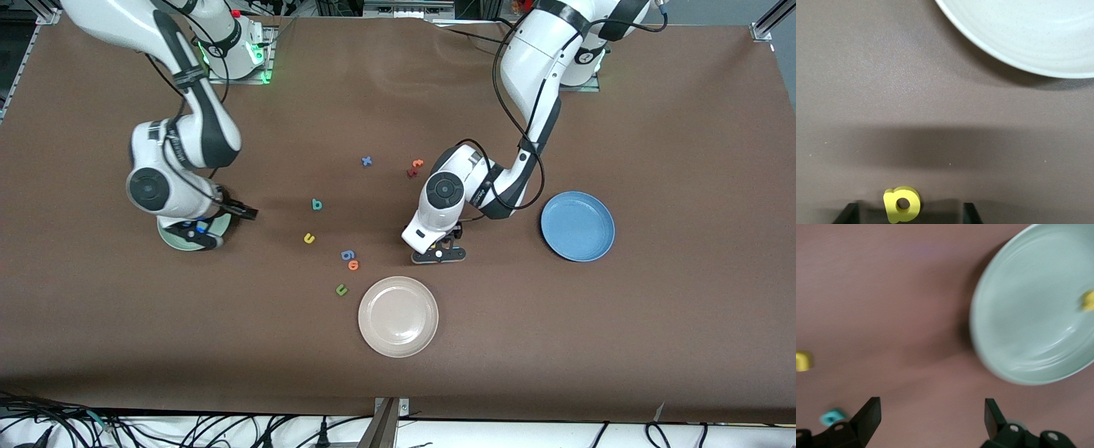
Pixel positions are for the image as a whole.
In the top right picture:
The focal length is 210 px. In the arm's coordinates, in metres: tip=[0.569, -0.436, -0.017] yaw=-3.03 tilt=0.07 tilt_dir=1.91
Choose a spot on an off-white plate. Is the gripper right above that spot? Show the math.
Off-white plate: at (1030, 32)
Where the gripper would land: (911, 210)
Offset right in the image ≈ 0.085 m
Offset up in the image ≈ 0.128 m
Image right, in the arm's axes = (cos(yaw), sin(yaw)) = (cos(-3.03), sin(-3.03)) = (-0.994, -0.111)
Image up, in the arm's axes = (-sin(yaw), cos(yaw)) = (0.111, -0.994)
Move = offset right × image right + offset up × image up = 0.085 × (-0.994, -0.111) + 0.128 × (0.111, -0.994) = (-0.070, -0.137) m
New position = tip + move = (0.569, -0.436) + (-0.070, -0.137) = (0.499, -0.573) m
Distance to move = √((-0.070)² + (-0.137)²) = 0.154 m
Lined up (within 0.02 m)? 0.154 ≥ 0.02, so no
